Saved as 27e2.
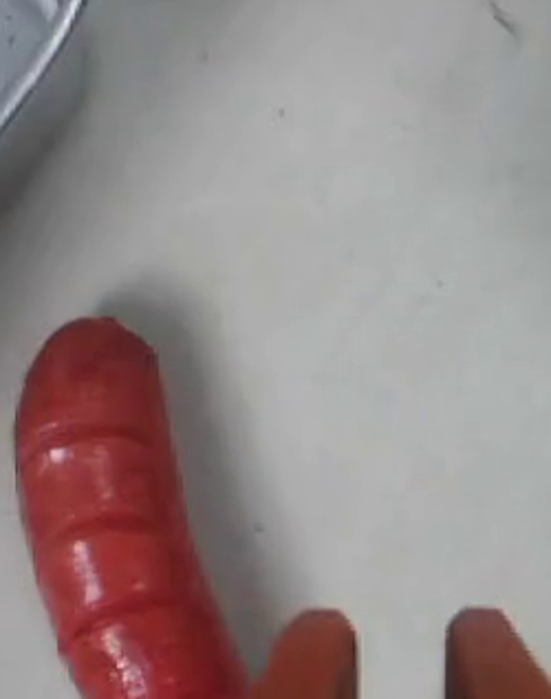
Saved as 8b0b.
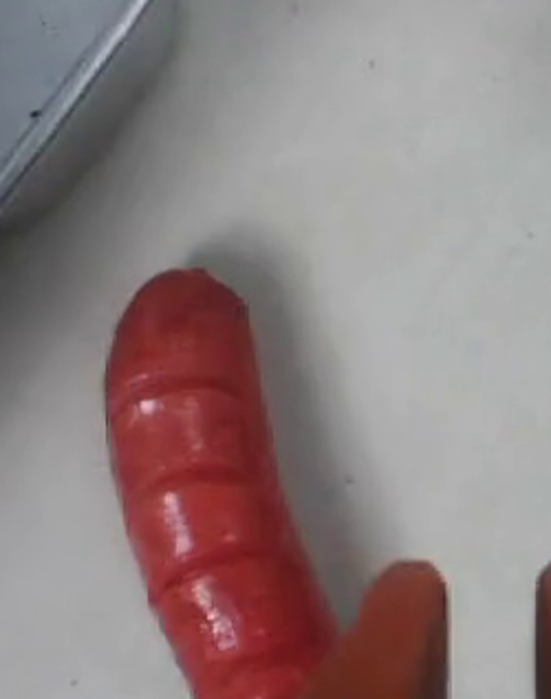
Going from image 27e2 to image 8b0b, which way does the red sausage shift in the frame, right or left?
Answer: right
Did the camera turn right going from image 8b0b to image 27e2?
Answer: yes
